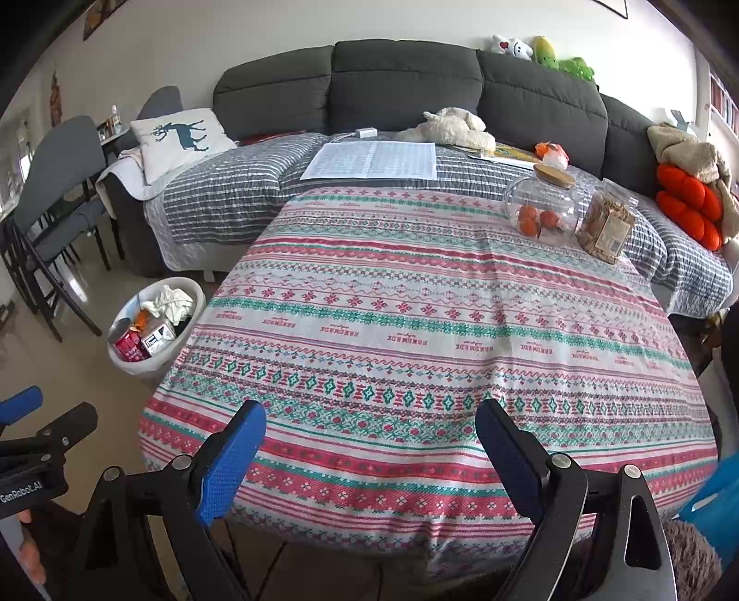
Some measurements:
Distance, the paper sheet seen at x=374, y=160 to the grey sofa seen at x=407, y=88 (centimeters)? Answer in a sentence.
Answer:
The paper sheet seen at x=374, y=160 and the grey sofa seen at x=407, y=88 sit about 51.8 cm from each other.
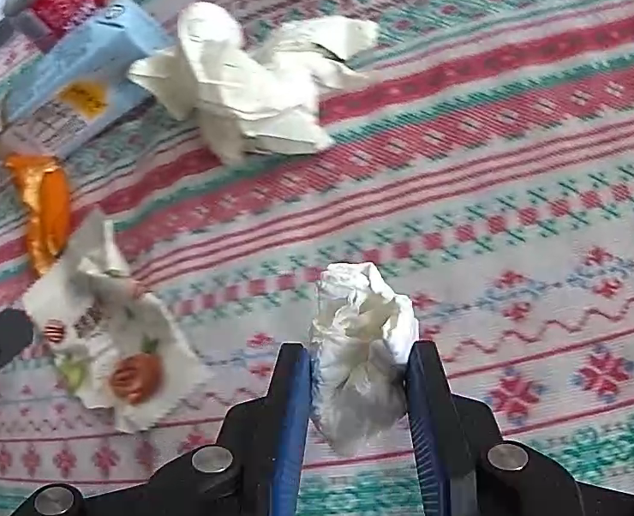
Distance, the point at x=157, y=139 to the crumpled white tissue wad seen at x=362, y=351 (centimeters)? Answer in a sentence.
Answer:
The point at x=157, y=139 and the crumpled white tissue wad seen at x=362, y=351 sit about 18.2 cm from each other.
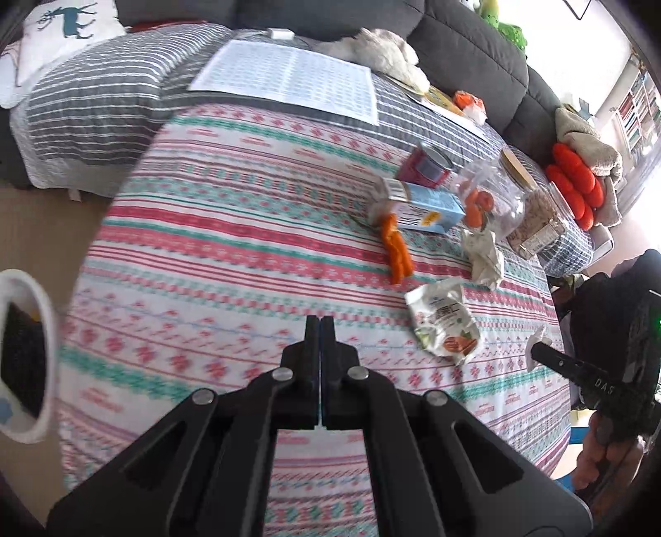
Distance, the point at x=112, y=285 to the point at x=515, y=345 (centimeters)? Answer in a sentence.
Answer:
The point at x=112, y=285 and the point at x=515, y=345 sit about 46.8 cm from each other.
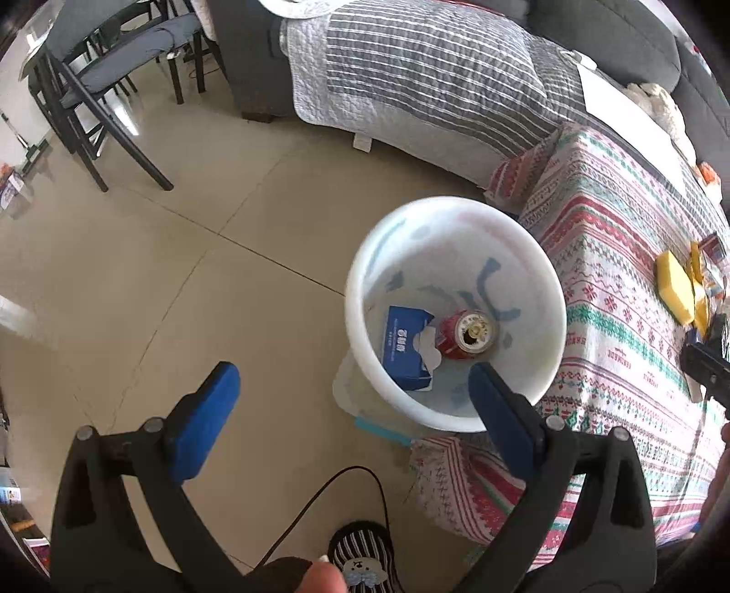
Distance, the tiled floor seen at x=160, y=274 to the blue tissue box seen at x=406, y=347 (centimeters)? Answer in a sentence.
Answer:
The tiled floor seen at x=160, y=274 and the blue tissue box seen at x=406, y=347 sit about 56.3 cm from each other.
